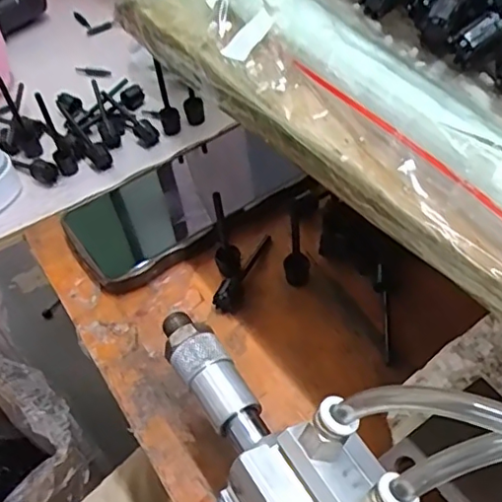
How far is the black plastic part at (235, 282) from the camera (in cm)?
35.7
